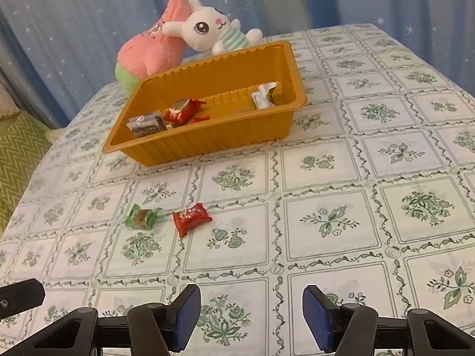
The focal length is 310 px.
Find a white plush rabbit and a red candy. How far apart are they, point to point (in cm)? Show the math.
White plush rabbit: pixel (207, 29), depth ≈ 53.6 cm
Red candy: pixel (195, 215), depth ≈ 32.3 cm
Difference in the image plane ≈ 37.4 cm
Depth difference = 53.6 - 32.3 = 21.3 cm
Distance = sqrt(difference in the image plane^2 + depth difference^2) = sqrt(37.4^2 + 21.3^2) = 43.0 cm
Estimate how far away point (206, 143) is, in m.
0.398
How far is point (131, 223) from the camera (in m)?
0.348
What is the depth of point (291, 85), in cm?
38.3
